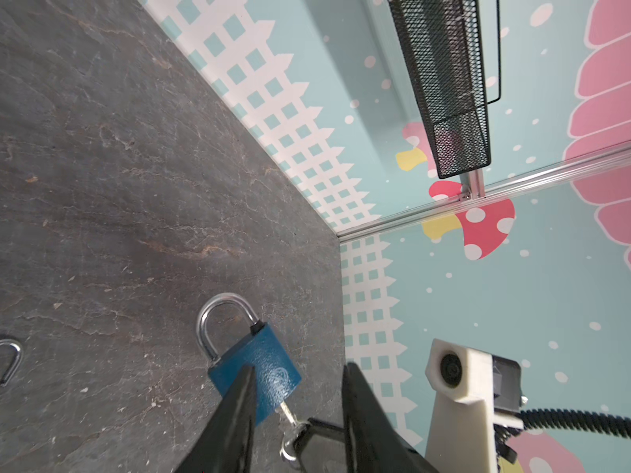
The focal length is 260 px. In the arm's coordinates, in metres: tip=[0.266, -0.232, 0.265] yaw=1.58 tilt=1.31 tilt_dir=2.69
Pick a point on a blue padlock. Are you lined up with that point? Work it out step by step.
Blue padlock: at (286, 377)
Where the gripper would land, going straight down: (12, 403)
Gap right in the image: about 0.042 m
Gap up in the image: about 0.007 m
Image right, in the arm's axes = (cos(yaw), sin(yaw)) = (cos(1.58), sin(1.58)) = (-0.009, 1.000)
Image up, in the arm's axes = (-sin(yaw), cos(yaw)) = (-1.000, -0.009)
Move = gap right * image right + gap up * image up = 0.042 * (-0.009, 1.000) + 0.007 * (-1.000, -0.009) = (-0.007, 0.042) m
Target = tip + move = (0.266, -0.232) + (-0.007, 0.042) = (0.259, -0.190) m
Distance to move = sqrt((-0.007)^2 + 0.042^2) = 0.043 m
Lined up (within 0.02 m)? 0.043 >= 0.02, so no
